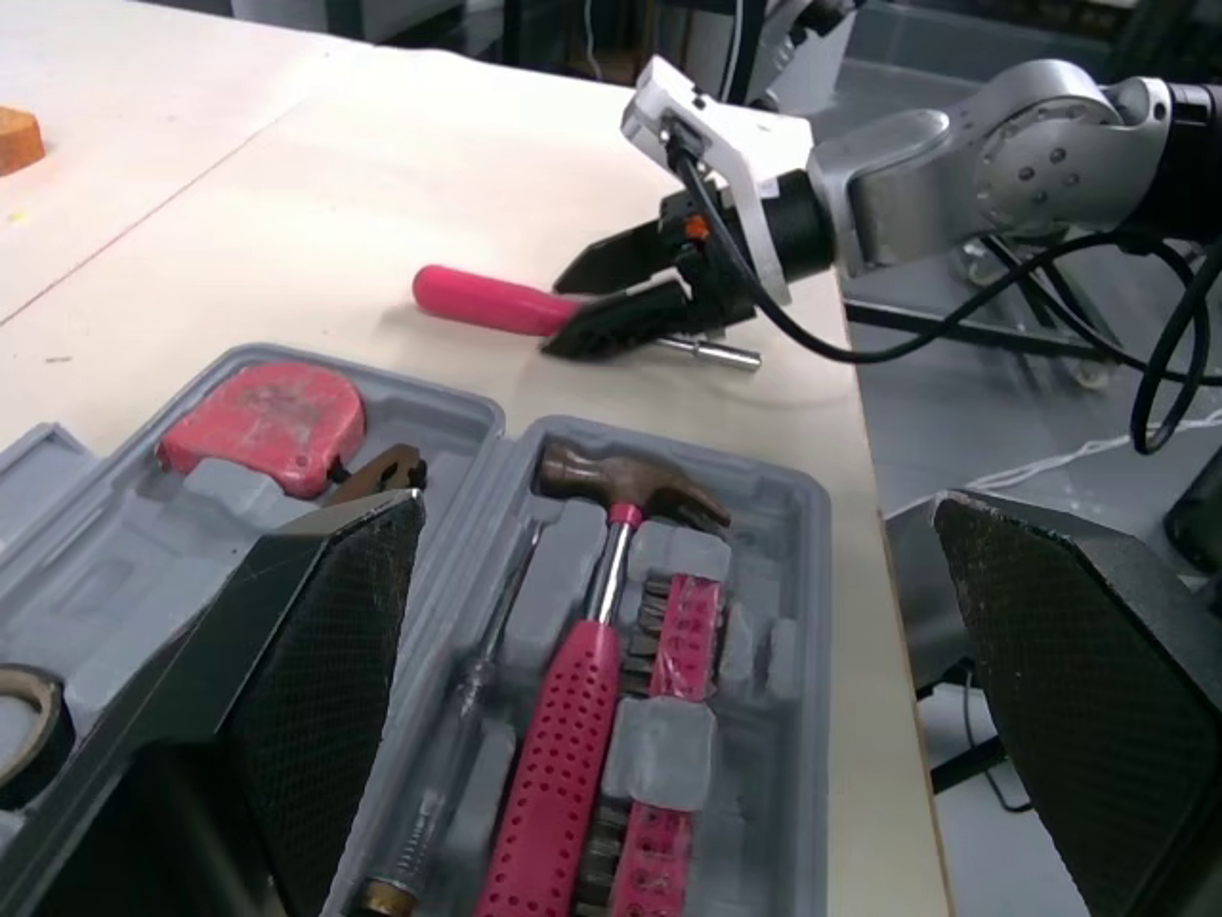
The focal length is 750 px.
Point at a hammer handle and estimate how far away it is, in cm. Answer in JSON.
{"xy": [531, 870], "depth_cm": 17.6}
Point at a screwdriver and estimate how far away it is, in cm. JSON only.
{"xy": [392, 889], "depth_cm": 17.6}
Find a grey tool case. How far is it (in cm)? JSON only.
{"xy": [121, 545], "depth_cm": 23.9}
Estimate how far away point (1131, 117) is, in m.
0.27
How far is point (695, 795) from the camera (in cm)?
19.4
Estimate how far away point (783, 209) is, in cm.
31.8
